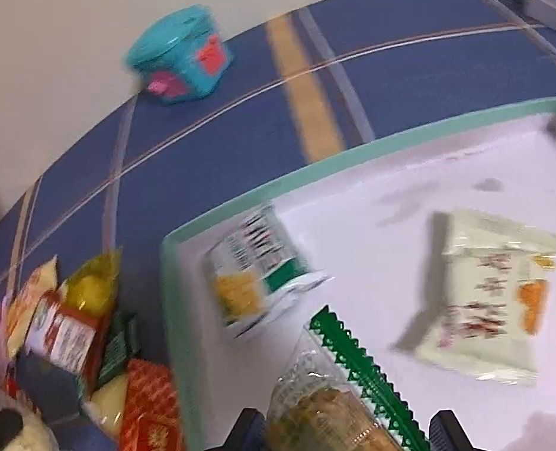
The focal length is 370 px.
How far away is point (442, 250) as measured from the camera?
0.630 ft

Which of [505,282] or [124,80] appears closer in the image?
[505,282]

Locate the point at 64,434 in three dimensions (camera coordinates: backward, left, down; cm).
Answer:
(-25.0, 20.5, 16.8)

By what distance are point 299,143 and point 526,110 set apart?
0.538 feet

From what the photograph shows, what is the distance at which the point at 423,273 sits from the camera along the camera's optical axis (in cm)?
19.0

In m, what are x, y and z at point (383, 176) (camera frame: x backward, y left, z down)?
(-0.229, -0.067, -0.034)

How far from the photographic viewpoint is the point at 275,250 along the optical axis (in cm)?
20.4

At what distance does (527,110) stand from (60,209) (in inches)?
18.90

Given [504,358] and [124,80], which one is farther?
[124,80]

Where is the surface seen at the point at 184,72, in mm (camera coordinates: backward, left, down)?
(-336, 97, -157)

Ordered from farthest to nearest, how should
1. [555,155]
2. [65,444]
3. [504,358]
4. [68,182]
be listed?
[68,182] > [65,444] > [555,155] > [504,358]

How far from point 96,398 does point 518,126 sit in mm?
338

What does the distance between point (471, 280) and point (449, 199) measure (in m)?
0.064

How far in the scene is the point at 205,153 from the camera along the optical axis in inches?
12.38

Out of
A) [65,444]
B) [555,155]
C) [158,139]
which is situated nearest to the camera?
[555,155]

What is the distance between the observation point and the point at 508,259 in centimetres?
15.9

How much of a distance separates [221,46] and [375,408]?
0.382 meters

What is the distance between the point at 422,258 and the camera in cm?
19.5

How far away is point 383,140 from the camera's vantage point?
0.214 metres

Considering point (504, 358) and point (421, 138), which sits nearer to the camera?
point (504, 358)

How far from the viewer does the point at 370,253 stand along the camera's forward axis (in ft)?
0.684

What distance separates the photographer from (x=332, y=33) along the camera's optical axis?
342 millimetres

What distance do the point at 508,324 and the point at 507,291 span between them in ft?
0.055
